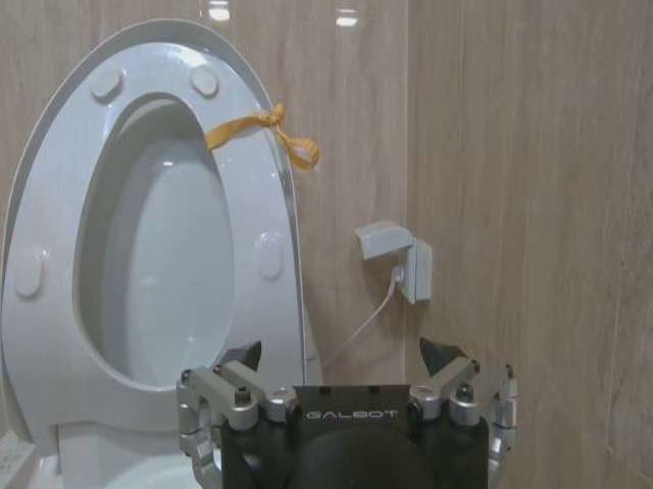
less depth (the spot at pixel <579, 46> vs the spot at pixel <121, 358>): The spot at pixel <579, 46>.
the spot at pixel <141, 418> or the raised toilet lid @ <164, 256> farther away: The raised toilet lid @ <164, 256>.
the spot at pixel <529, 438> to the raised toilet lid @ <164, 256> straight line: 56 centimetres.
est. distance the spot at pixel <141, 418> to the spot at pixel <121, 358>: 8 centimetres.
